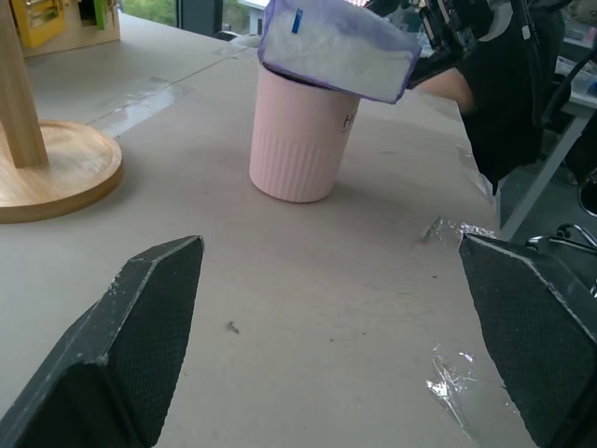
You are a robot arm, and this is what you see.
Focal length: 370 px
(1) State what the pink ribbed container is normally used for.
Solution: It is normally used for holding things, such as rubbish or small items.
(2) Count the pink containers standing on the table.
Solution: There is one pink container on the table.
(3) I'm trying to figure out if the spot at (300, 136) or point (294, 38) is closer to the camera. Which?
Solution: Point (294, 38).
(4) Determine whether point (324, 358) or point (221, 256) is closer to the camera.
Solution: Point (324, 358).
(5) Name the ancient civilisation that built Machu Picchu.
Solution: The Inca
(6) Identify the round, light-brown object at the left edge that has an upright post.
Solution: It is a wooden stand with a round base.
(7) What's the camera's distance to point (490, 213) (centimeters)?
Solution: 34.4cm.
